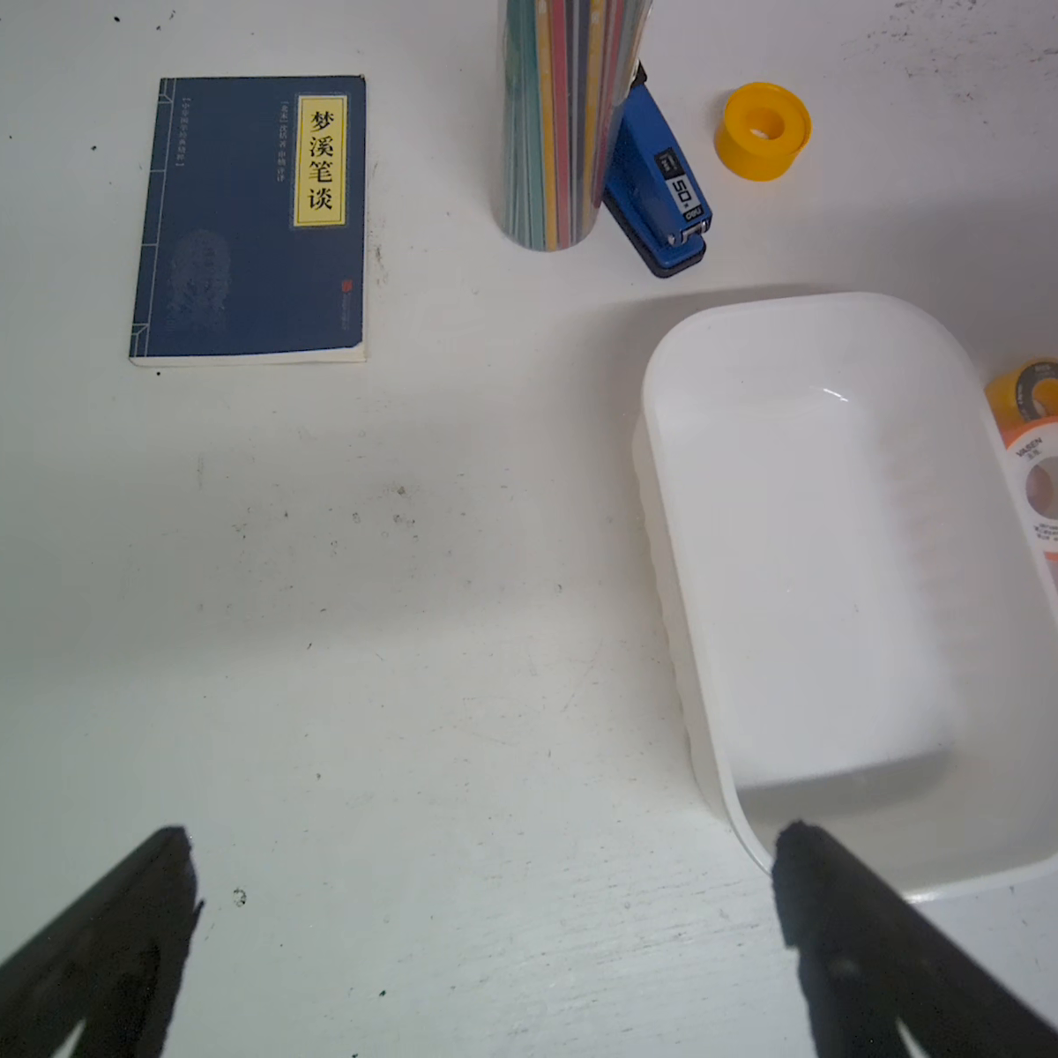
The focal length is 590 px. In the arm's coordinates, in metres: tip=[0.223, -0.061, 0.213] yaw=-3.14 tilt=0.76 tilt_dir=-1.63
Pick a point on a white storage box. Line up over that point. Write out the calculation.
White storage box: at (886, 696)
Going straight down, the gripper lands at: (480, 758)
Offset right in the picture ~ 0.207 m
Offset up in the picture ~ 0.028 m
Picture right, in the arm's axes = (cos(yaw), sin(yaw)) = (cos(-3.14), sin(-3.14)) = (-1.000, -0.002)
Picture up, in the arm's axes = (-sin(yaw), cos(yaw)) = (0.002, -1.000)
Move = offset right * picture right + offset up * picture up = 0.207 * (-1.000, -0.002) + 0.028 * (0.002, -1.000) = (-0.207, -0.028) m
Target = tip + move = (0.223, -0.061) + (-0.207, -0.028) = (0.016, -0.089) m
Distance to move = sqrt((-0.207)**2 + (-0.028)**2) = 0.209 m
Lined up before moving (within 0.02 m)? 0.209 >= 0.02, so no
